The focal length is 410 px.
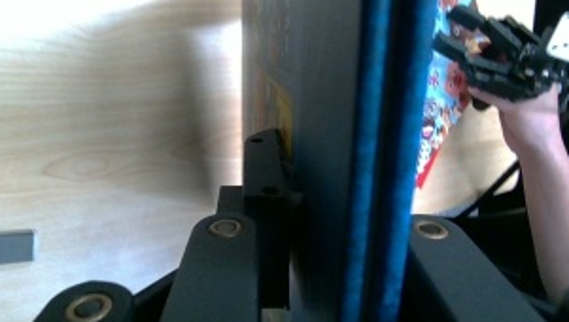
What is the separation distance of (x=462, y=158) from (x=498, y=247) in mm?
158

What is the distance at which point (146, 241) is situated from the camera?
333 mm

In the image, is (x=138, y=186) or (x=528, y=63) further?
(x=528, y=63)

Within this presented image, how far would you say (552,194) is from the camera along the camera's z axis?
1.718ft

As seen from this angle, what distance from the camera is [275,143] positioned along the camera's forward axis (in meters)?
0.116

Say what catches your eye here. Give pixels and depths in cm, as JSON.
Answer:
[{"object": "blue book", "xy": [352, 122], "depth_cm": 5.7}]

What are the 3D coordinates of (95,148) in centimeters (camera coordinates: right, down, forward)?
(-14.1, -0.9, 29.8)

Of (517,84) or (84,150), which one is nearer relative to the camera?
(84,150)

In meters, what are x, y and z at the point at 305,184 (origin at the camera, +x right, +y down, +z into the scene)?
(0.004, 0.005, 0.085)

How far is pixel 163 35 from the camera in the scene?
31.8 centimetres

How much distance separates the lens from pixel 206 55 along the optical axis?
0.343m

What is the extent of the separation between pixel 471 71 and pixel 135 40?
0.374 meters

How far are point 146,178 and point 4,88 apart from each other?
4.61 inches

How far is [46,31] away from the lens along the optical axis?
267mm

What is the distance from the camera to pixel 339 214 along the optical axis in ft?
0.208

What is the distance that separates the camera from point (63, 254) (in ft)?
0.964

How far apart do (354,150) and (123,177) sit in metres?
0.290
